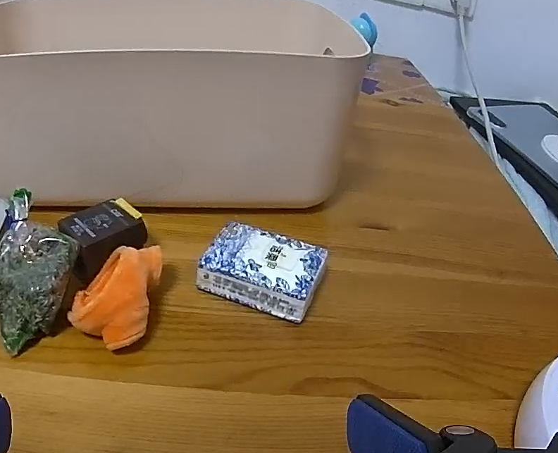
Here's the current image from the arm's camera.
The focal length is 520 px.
real distance pixel (x=32, y=251) to pixel (x=67, y=243): 20 millimeters
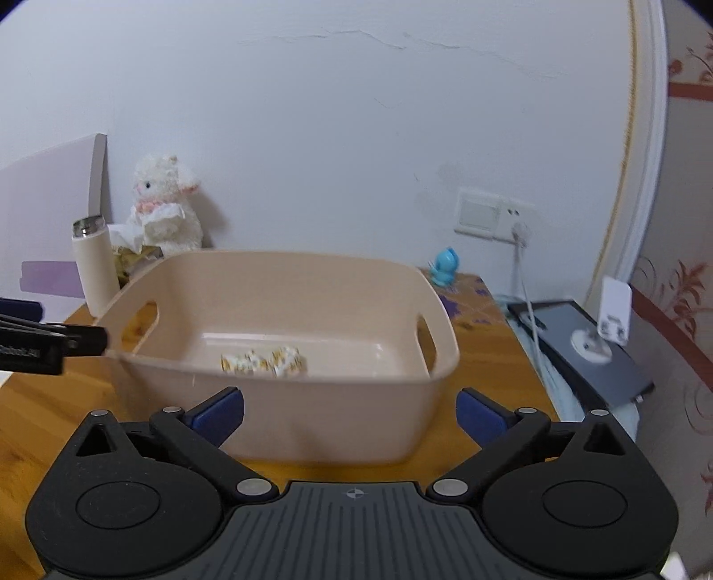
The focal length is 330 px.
real distance pixel (x=591, y=350) to pixel (x=250, y=87): 831 millimeters
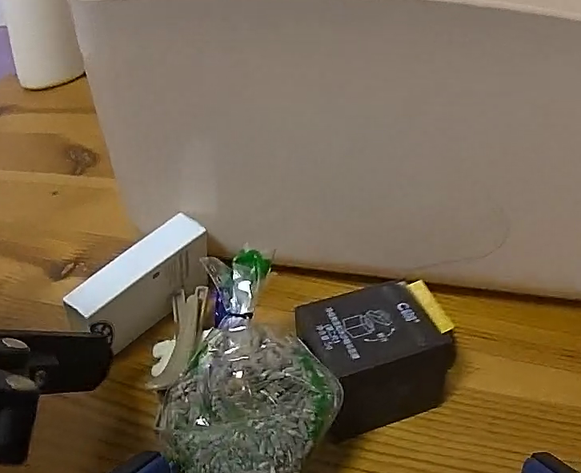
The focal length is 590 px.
real distance pixel (x=166, y=82) to pixel (x=36, y=448): 134 millimeters
